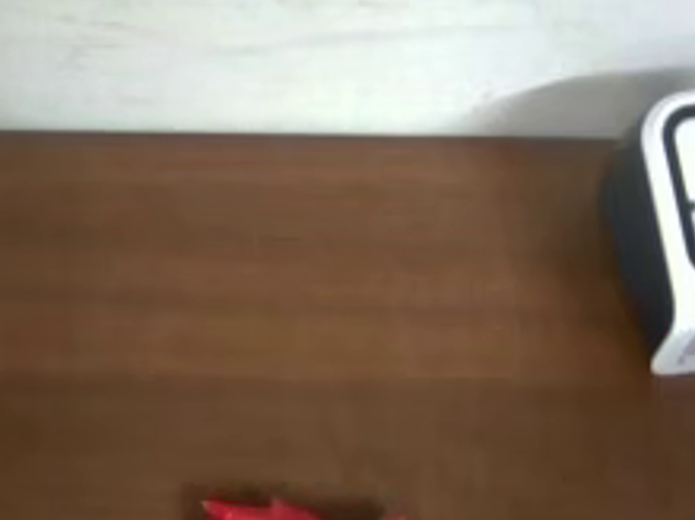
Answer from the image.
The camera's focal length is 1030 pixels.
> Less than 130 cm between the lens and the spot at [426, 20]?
Yep
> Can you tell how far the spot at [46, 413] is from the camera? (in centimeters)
51.0 cm, roughly.
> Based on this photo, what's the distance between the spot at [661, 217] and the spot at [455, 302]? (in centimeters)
Estimated: 10.9 cm.
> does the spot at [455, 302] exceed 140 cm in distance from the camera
Nope
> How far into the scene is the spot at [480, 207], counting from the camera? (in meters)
It's 0.610 m away.
